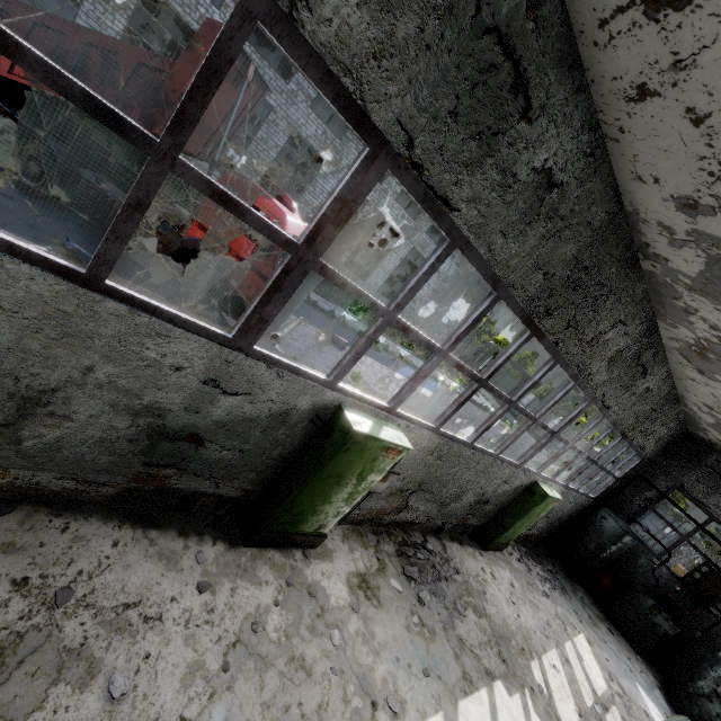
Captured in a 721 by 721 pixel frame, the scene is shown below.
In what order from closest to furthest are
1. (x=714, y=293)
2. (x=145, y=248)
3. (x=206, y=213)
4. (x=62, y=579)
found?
(x=62, y=579) < (x=714, y=293) < (x=206, y=213) < (x=145, y=248)

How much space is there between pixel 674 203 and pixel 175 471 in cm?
672

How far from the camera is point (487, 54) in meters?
3.08

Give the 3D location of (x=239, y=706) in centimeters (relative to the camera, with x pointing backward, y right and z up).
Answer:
(-371, -125, -356)

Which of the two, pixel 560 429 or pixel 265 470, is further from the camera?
pixel 560 429

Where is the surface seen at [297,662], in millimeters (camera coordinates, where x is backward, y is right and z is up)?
(-4441, -770, -3727)

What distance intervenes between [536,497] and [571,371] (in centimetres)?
453

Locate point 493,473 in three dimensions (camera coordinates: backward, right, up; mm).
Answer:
(-8602, 3185, -2701)

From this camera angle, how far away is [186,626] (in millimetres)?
3943

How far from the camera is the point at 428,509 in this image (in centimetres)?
830

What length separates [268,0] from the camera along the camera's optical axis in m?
2.39

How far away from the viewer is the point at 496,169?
377 centimetres

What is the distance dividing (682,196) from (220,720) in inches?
286

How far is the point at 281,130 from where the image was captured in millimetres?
22984

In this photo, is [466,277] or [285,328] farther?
[466,277]

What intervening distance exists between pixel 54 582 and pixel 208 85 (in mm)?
4599

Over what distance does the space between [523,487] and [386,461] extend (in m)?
6.49

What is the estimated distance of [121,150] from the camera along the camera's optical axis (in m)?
17.1

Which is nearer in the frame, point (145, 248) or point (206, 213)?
point (206, 213)

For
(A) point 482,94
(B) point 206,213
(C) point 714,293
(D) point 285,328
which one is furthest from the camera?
(D) point 285,328

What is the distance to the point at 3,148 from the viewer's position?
8648mm

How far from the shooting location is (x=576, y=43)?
3328 mm

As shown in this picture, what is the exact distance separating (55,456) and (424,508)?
6.81 meters
